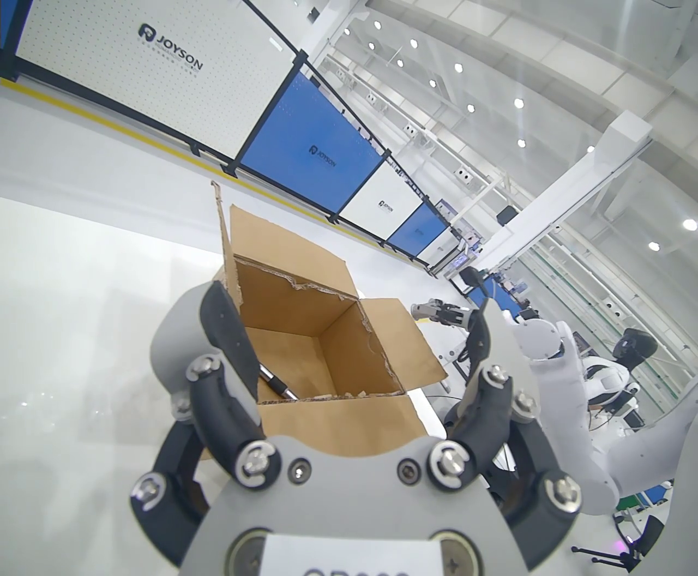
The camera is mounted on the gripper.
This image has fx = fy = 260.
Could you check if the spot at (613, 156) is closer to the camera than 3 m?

No

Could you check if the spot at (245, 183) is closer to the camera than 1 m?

No

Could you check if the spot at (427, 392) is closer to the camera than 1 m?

No

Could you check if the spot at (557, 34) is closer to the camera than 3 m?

No

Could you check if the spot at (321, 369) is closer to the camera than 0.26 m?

No

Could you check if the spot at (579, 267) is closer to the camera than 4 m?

No

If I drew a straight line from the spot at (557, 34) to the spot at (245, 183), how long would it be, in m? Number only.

9.20

